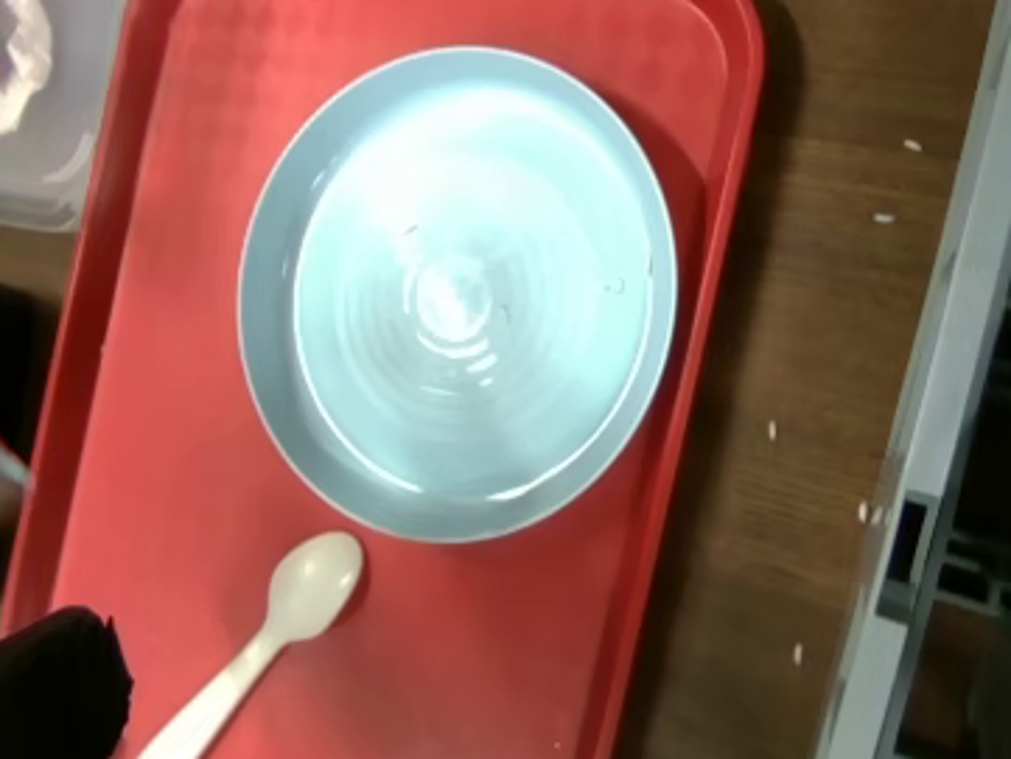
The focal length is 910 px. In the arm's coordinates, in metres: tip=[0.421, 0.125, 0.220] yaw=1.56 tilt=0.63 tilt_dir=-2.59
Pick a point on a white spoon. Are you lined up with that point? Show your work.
White spoon: pixel (317, 572)
Where the gripper would land, going straight down: (788, 486)
Error right in the image ≈ -0.186 m
Error up in the image ≈ -0.042 m
Image right, in the arm's axes = (cos(yaw), sin(yaw)) = (cos(1.56), sin(1.56)) = (0.011, 1.000)
Image up, in the arm's axes = (-sin(yaw), cos(yaw)) = (-1.000, 0.011)
Move = error right × image right + error up × image up = -0.186 × (0.011, 1.000) + (-0.042) × (-1.000, 0.011) = (0.040, -0.186) m
Target = tip + move = (0.421, 0.125) + (0.040, -0.186) = (0.461, -0.061) m
Length of the move = √(0.040² + (-0.186)²) = 0.190 m
Lined up (within 0.02 m)? 0.190 ≥ 0.02, so no
